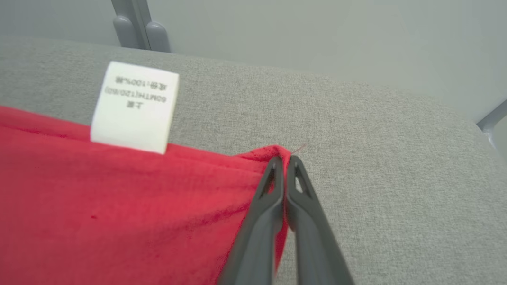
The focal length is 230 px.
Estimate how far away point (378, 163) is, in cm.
19.8
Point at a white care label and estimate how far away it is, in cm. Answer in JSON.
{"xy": [135, 107], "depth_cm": 9.9}
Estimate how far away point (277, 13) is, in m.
0.461
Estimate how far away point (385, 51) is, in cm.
52.4
